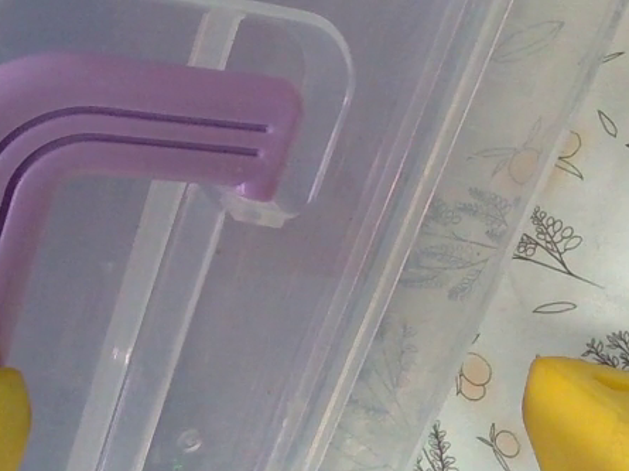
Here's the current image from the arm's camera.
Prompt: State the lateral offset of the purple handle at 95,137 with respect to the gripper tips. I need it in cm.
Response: left by 2.9 centimetres

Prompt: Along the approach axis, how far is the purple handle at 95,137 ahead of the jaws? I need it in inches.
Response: approx. 0.5 inches

